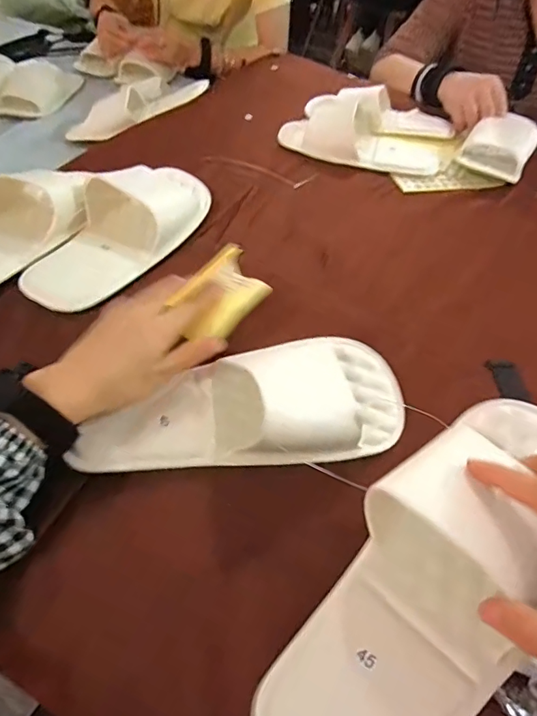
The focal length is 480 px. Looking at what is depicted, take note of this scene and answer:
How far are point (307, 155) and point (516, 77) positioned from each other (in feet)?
1.785

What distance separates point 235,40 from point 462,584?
1.291m

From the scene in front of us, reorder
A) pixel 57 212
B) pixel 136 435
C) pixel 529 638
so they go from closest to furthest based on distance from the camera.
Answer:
pixel 529 638
pixel 136 435
pixel 57 212

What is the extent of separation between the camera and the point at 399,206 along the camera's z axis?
2.099 ft

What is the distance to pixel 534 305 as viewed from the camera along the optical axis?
1.718 feet

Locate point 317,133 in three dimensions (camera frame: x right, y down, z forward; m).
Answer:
(0.068, -0.313, 0.677)

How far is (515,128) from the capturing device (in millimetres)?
698

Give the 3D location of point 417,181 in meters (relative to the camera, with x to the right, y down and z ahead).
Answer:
(0.206, -0.244, 0.670)

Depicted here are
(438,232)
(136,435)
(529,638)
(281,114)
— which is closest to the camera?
(529,638)

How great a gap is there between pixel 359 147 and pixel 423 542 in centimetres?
58.0

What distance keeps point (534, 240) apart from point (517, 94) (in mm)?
525

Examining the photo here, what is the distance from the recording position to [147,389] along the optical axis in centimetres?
36.6

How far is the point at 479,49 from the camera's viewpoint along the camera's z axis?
924 millimetres

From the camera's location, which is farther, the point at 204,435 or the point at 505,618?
the point at 204,435

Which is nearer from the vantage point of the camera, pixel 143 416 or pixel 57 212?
pixel 143 416

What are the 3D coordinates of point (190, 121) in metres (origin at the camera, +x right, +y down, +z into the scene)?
(-0.119, -0.360, 0.739)

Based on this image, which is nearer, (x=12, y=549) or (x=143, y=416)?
(x=12, y=549)

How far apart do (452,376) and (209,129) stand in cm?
52.4

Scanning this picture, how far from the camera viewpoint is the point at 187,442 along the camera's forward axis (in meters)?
0.372

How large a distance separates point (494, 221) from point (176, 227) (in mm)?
411

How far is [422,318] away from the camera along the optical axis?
50.5 centimetres

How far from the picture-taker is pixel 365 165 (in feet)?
2.238

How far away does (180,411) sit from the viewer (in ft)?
1.276
